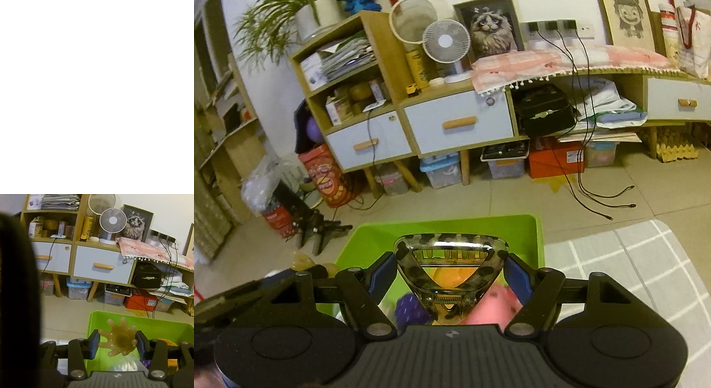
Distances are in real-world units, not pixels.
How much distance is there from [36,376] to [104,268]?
806 millimetres

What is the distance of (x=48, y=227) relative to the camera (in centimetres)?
84.5

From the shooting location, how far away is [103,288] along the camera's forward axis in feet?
3.328

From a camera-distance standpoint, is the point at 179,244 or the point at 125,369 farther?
the point at 179,244

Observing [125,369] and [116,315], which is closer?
[125,369]

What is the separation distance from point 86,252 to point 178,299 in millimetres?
740

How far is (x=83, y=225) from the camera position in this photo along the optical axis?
941mm

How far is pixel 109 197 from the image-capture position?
2.739ft

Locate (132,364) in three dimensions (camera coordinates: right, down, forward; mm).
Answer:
(44, 97, 157)

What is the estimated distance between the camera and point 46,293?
0.964 metres

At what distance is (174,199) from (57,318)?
128.0cm

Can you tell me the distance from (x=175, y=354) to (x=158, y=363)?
31mm

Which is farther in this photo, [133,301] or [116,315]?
[133,301]

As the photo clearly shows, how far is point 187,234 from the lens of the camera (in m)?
0.959

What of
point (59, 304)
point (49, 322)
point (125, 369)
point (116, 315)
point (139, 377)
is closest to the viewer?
point (139, 377)

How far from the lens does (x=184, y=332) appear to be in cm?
27.8

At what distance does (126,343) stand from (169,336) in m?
0.221

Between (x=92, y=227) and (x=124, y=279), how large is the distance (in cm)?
45.8

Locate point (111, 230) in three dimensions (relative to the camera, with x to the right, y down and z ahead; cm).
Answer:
(9.2, -42.0, 88.4)

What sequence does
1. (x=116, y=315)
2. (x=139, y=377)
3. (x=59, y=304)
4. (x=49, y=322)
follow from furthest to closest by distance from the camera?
(x=59, y=304), (x=49, y=322), (x=116, y=315), (x=139, y=377)

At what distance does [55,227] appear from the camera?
2.815 feet

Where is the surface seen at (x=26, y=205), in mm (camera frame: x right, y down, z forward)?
(-471, -545, 660)

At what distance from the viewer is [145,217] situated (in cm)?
91.8
